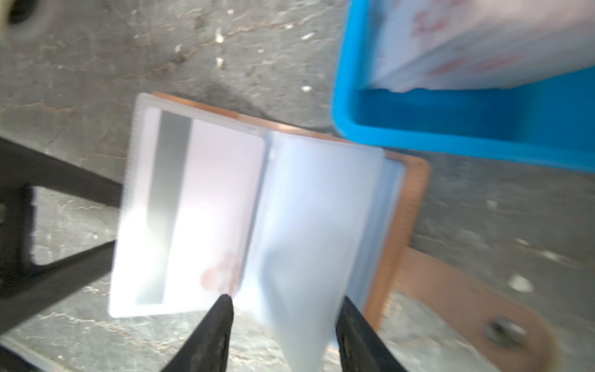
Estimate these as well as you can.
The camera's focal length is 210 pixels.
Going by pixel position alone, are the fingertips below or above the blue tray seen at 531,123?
below
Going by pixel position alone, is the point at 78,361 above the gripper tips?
no
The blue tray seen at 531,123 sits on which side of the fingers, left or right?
right
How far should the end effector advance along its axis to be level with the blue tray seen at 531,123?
34 millimeters
